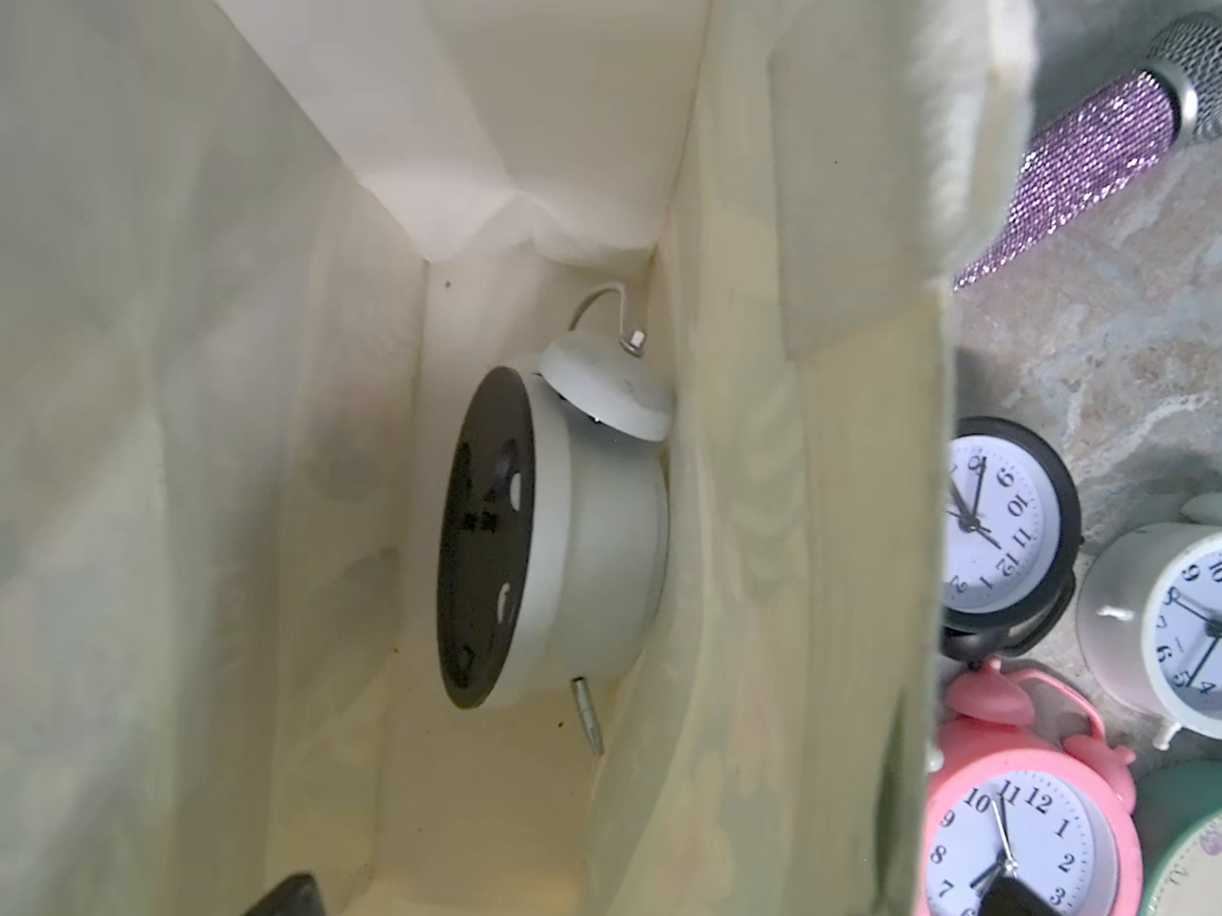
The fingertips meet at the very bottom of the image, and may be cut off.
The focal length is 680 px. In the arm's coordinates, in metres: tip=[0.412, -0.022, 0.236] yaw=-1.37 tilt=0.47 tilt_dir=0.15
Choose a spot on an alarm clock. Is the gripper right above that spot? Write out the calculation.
Alarm clock: at (565, 547)
Spot straight below the gripper: (638, 628)
Gap right in the picture ≈ -0.023 m
Gap up in the picture ≈ 0.041 m
Picture right, in the arm's axes = (cos(yaw), sin(yaw)) = (cos(-1.37), sin(-1.37)) = (0.199, -0.980)
Picture up, in the arm's axes = (-sin(yaw), cos(yaw)) = (0.980, 0.199)
Move = gap right × picture right + gap up × picture up = -0.023 × (0.199, -0.980) + 0.041 × (0.980, 0.199) = (0.036, 0.031) m
Goal = tip + move = (0.412, -0.022) + (0.036, 0.031) = (0.448, 0.009) m
Distance to move = √(0.036² + 0.031²) = 0.048 m
Lined up (within 0.02 m)? 0.048 ≥ 0.02, so no
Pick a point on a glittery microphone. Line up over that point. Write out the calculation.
Glittery microphone: at (1097, 141)
Spot straight below the gripper: (638, 628)
Gap right in the picture ≈ 0.193 m
Gap up in the picture ≈ 0.196 m
Picture right, in the arm's axes = (cos(yaw), sin(yaw)) = (cos(-1.37), sin(-1.37)) = (0.199, -0.980)
Picture up, in the arm's axes = (-sin(yaw), cos(yaw)) = (0.980, 0.199)
Move = gap right × picture right + gap up × picture up = 0.193 × (0.199, -0.980) + 0.196 × (0.980, 0.199) = (0.230, -0.150) m
Goal = tip + move = (0.412, -0.022) + (0.230, -0.150) = (0.642, -0.172) m
Distance to move = √(0.230² + (-0.150)²) = 0.275 m
Lined up before moving (within 0.02 m)? 0.275 ≥ 0.02, so no
